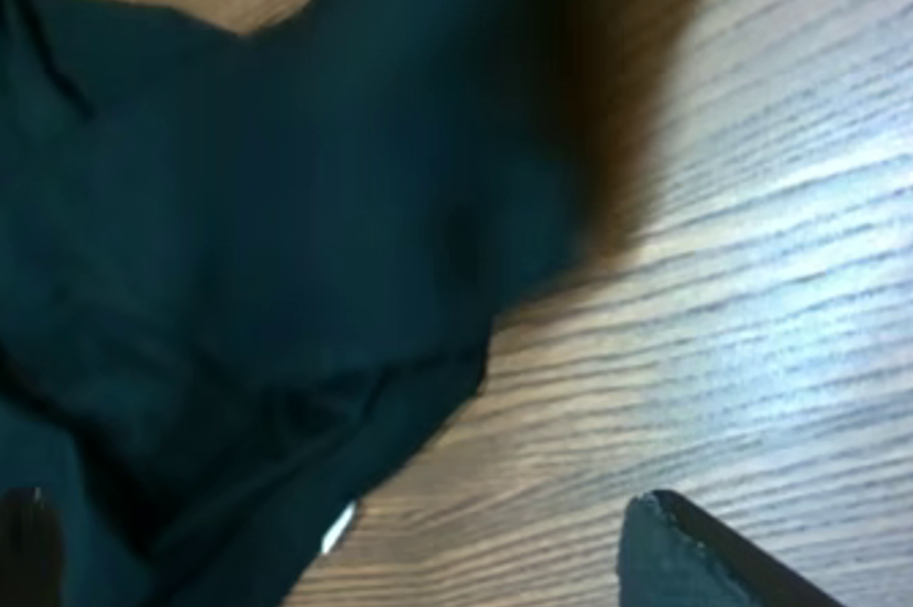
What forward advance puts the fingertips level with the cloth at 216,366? About 26 centimetres
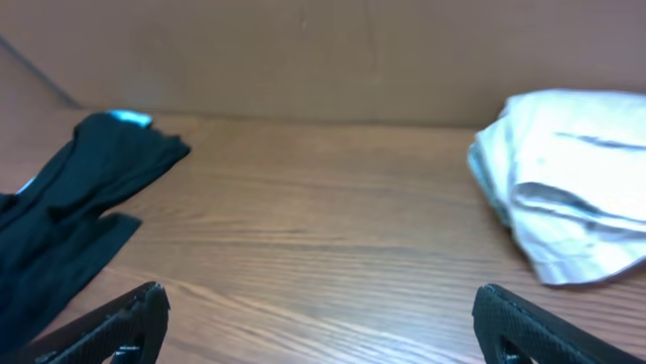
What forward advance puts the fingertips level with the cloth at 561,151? About 31 centimetres
